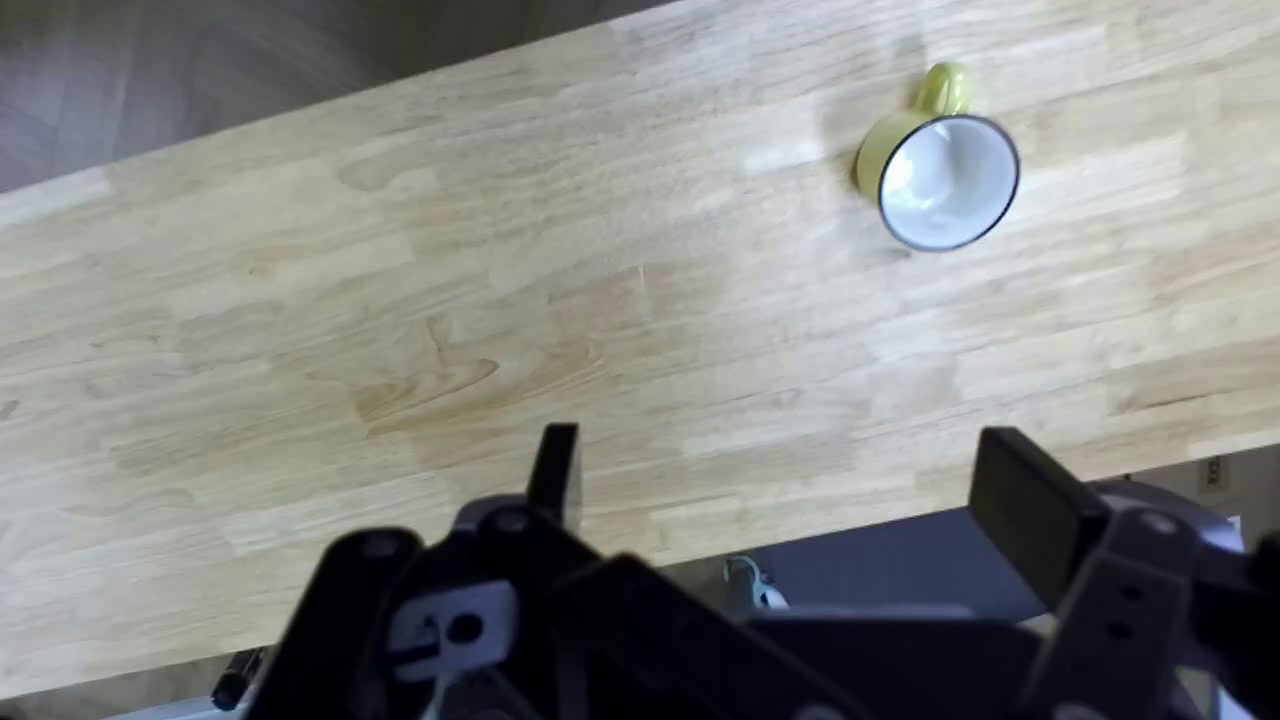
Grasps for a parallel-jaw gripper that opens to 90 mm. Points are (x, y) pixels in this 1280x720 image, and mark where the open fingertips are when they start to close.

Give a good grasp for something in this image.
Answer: [[912, 256], [915, 206]]

